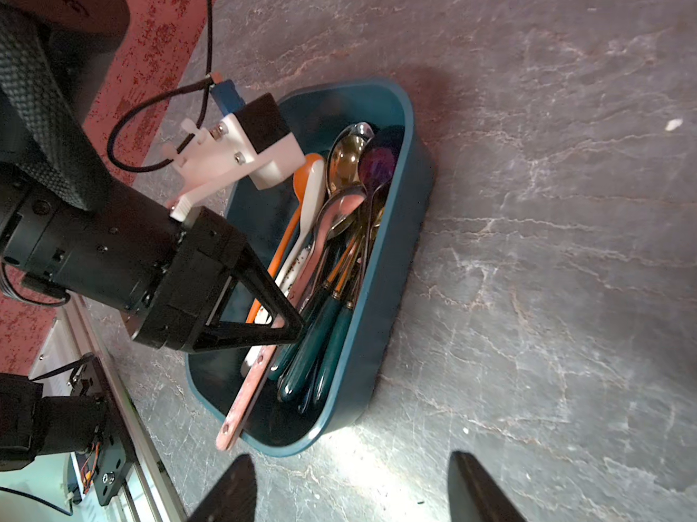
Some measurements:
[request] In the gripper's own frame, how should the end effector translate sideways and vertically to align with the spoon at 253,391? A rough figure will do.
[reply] 0.07 m to the left, then 0.08 m down
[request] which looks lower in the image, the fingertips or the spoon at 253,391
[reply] the fingertips
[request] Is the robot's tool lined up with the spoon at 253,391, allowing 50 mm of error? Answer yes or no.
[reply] no
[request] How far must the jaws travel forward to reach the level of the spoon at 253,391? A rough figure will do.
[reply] 0.12 m
